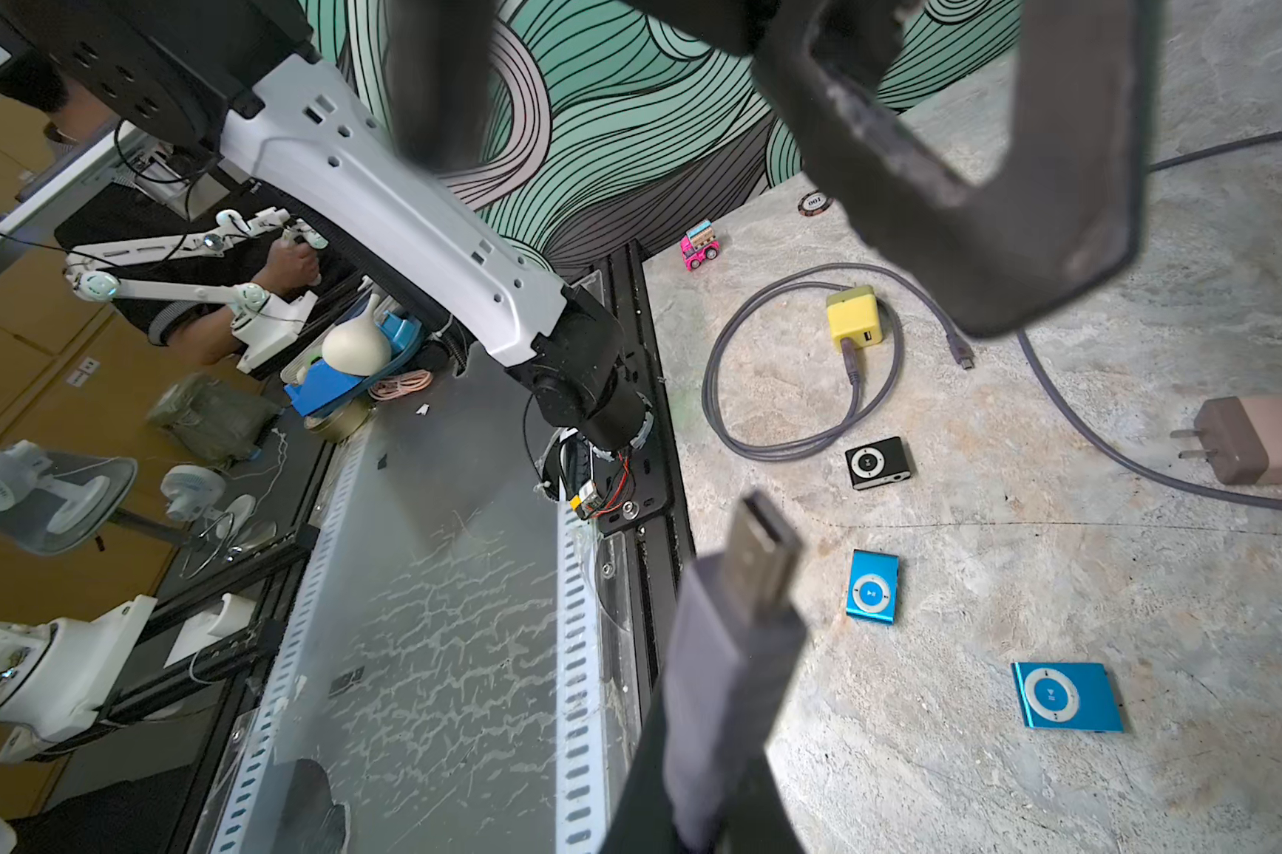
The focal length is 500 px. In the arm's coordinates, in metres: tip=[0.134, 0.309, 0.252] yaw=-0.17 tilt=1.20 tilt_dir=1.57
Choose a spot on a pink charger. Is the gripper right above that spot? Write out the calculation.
Pink charger: at (1273, 441)
Where the gripper would land: (868, 800)
Gap right in the image: about 0.240 m
Gap up in the image: about 0.135 m
Image right, in the arm's axes = (cos(yaw), sin(yaw)) = (cos(-0.17), sin(-0.17)) = (0.986, -0.169)
Image up, in the arm's axes = (-sin(yaw), cos(yaw)) = (0.169, 0.986)
Move = gap right * image right + gap up * image up = 0.240 * (0.986, -0.169) + 0.135 * (0.169, 0.986) = (0.259, 0.093) m
Target = tip + move = (0.134, 0.309) + (0.259, 0.093) = (0.393, 0.402) m
Distance to move = sqrt(0.259^2 + 0.093^2) = 0.275 m
Lined up (within 0.02 m)? 0.275 >= 0.02, so no
